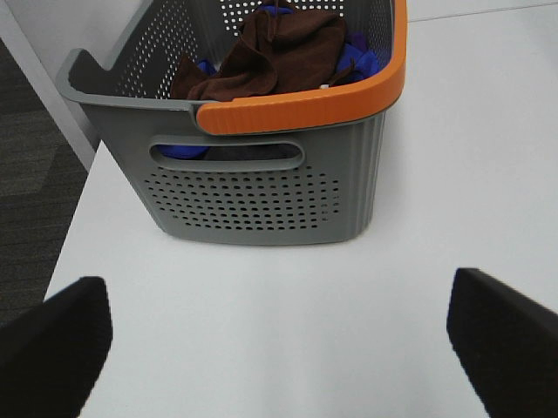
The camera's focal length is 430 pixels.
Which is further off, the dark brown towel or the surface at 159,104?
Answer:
The dark brown towel
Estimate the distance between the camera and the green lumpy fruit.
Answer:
I'd need a view that shows the green lumpy fruit, and this one doesn't.
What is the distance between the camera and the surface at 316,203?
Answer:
Roughly 37.2 cm
